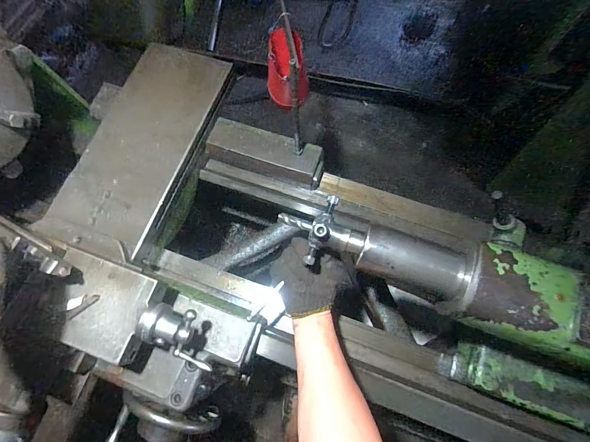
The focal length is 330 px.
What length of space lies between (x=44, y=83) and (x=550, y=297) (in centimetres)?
122.4

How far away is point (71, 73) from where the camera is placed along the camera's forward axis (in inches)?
79.16

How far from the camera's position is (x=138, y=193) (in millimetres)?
664

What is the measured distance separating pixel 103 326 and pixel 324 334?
13.86 inches

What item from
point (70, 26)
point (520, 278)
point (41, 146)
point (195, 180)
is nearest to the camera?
point (520, 278)

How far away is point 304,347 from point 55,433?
1.527 m

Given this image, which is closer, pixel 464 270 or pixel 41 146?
pixel 464 270

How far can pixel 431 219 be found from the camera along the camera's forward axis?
69.4 centimetres

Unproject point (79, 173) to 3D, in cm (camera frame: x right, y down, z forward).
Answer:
(-45.0, -10.0, 68.2)

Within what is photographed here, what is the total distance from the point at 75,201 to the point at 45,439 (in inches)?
53.12

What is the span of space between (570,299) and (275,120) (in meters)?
0.603

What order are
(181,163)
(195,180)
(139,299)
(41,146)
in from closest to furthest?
(139,299)
(181,163)
(195,180)
(41,146)

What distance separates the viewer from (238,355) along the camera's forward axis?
0.609m

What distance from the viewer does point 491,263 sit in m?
0.408

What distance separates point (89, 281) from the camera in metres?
0.545

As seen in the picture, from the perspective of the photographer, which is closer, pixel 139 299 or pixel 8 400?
pixel 139 299

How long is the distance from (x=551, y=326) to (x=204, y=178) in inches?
27.12

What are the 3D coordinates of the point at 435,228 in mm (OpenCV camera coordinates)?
(297, 16, 687)

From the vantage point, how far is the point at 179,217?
29.72 inches

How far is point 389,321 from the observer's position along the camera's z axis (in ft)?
2.451

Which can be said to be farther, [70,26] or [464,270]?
[70,26]

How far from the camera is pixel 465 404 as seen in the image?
625mm

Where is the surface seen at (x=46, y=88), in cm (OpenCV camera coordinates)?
(-69.3, -37.0, 90.7)
